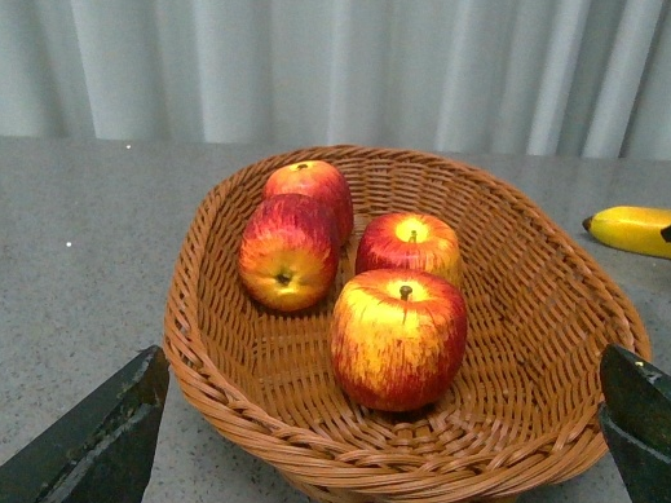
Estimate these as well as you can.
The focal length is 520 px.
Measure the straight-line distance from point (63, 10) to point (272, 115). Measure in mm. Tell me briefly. Straight-line distance, point (63, 10) to point (272, 115): 273 mm.
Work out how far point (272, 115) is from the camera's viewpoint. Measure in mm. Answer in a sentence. The photo places point (272, 115) at a depth of 680 mm.
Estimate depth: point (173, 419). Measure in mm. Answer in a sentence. Point (173, 419) appears at a camera distance of 272 mm.
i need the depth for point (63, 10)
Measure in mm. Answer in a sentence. Seen from the camera, point (63, 10) lies at a depth of 601 mm.
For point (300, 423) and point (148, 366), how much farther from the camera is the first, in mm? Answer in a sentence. Taking point (148, 366) as the reference, point (300, 423) is farther away by 169 mm.
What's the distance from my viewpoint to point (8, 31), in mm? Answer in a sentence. The range from the camera to point (8, 31) is 600 mm.
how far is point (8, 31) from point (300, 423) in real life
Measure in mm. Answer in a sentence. Measured point to point, point (300, 423) and point (8, 31) are 613 mm apart.
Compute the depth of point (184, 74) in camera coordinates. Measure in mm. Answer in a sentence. Along the camera's viewing axis, point (184, 74) is 644 mm out.
